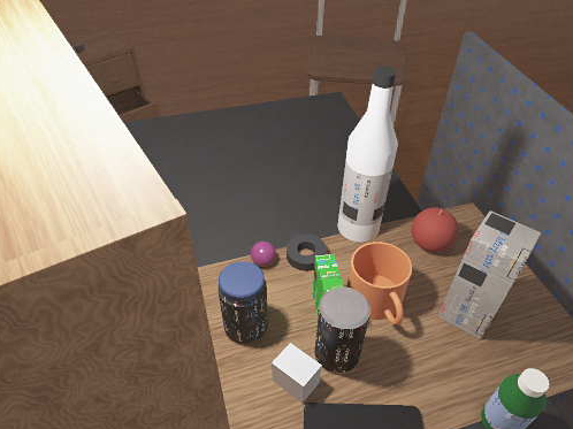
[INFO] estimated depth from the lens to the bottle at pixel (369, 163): 29 in
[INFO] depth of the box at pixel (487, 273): 25 in
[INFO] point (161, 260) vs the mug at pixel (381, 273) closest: Point (161, 260)
